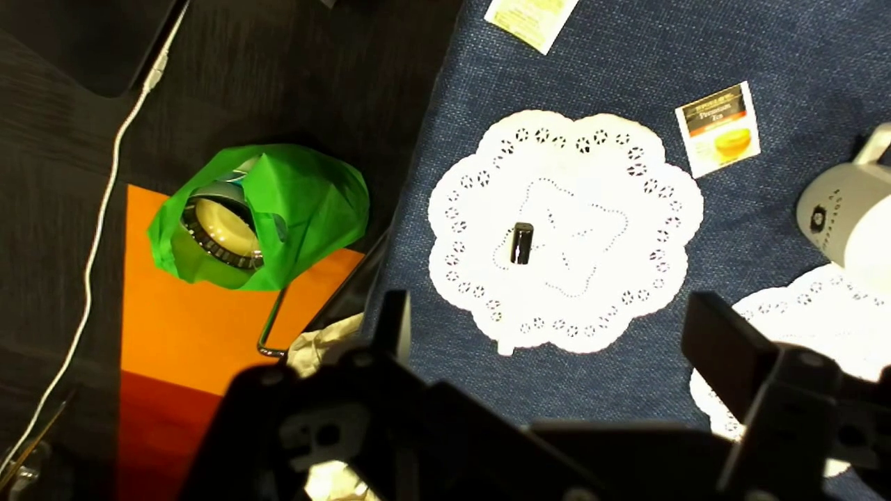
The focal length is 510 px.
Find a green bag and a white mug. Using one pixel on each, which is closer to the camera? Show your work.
Green bag: pixel (304, 188), depth ~ 97.3 cm
White mug: pixel (843, 211), depth ~ 38.4 cm
Comparison: 38.4 < 97.3
Closer to the camera: white mug
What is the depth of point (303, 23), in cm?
106.1
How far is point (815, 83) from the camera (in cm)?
40.3
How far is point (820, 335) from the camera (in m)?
0.51
